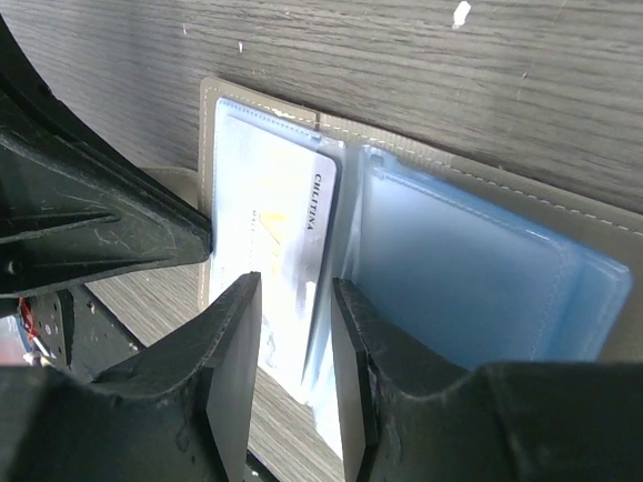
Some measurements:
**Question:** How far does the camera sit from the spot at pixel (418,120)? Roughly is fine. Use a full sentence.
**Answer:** From the viewpoint of this photo, the spot at pixel (418,120) is 12 centimeters away.

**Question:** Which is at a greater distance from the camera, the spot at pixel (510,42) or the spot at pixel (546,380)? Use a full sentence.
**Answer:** Given the spot at pixel (510,42) and the spot at pixel (546,380), the farther one from the lens is the spot at pixel (510,42).

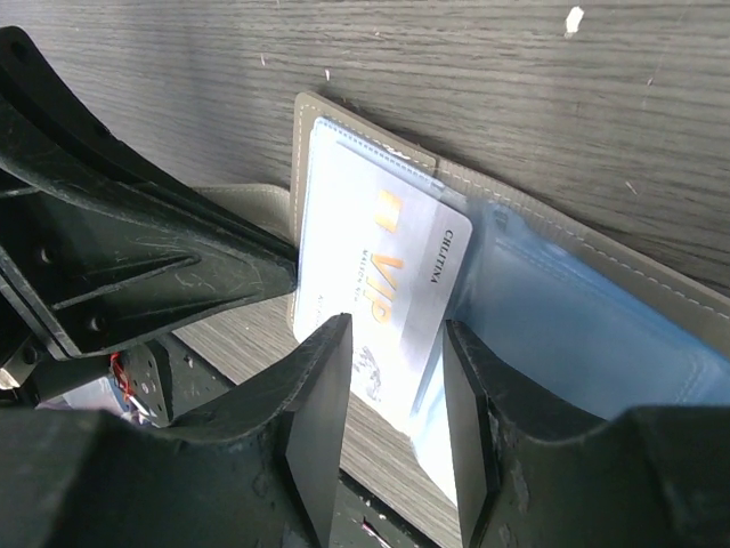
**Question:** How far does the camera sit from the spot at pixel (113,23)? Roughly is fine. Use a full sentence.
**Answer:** From the viewpoint of this photo, the spot at pixel (113,23) is 25 centimeters away.

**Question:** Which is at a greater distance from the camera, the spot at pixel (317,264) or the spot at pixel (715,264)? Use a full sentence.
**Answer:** Given the spot at pixel (317,264) and the spot at pixel (715,264), the farther one from the lens is the spot at pixel (317,264).

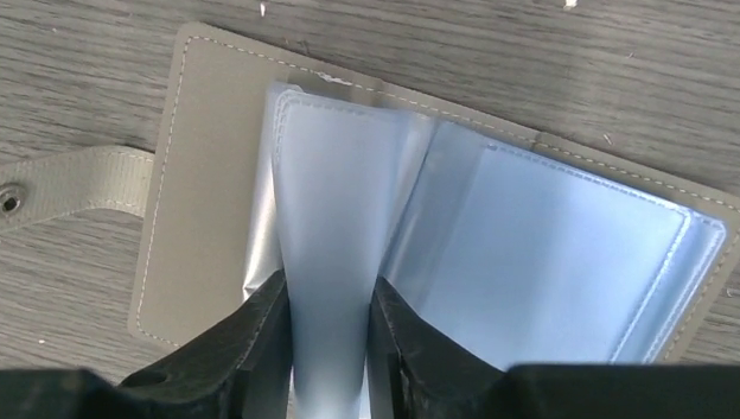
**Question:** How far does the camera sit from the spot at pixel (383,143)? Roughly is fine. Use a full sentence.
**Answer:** From the viewpoint of this photo, the spot at pixel (383,143) is 13 centimeters away.

